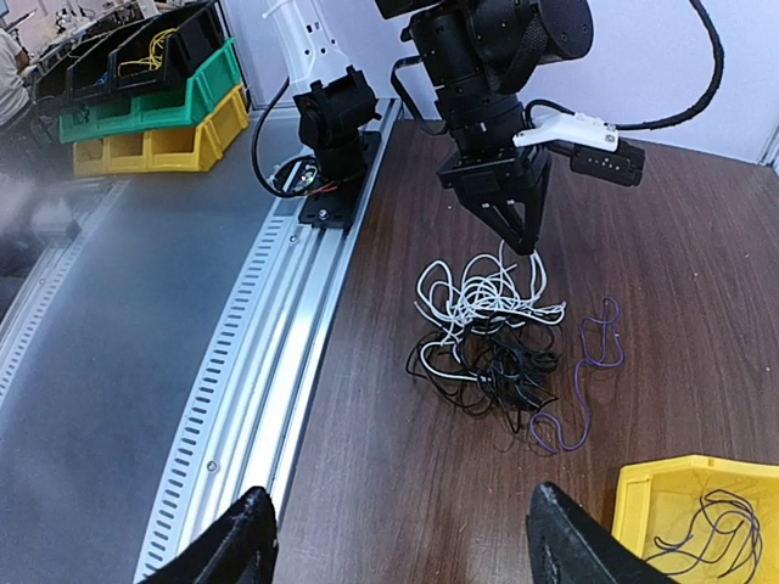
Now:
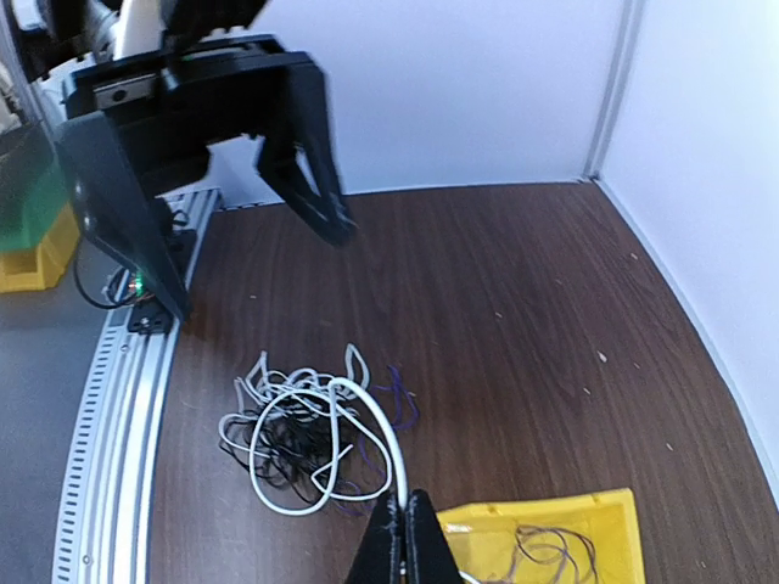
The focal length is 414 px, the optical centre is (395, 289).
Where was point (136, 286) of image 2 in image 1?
[309, 179]
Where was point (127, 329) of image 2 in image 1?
[298, 219]
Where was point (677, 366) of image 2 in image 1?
out of view
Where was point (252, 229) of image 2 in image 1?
[444, 141]
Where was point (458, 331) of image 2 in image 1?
[660, 281]
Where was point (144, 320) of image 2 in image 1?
[321, 212]
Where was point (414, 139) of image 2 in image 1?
[614, 85]
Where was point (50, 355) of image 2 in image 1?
[197, 238]
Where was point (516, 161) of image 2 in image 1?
[703, 130]
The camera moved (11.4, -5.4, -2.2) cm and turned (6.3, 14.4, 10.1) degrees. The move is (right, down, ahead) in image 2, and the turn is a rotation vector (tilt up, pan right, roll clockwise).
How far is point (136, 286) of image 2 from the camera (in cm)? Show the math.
In image 1: (309, 179)
Lens distortion: too large to triangulate
Estimated depth ~ 53.3 cm
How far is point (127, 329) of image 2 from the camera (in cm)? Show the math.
In image 1: (298, 219)
Lens distortion: too large to triangulate
Estimated depth ~ 47.7 cm
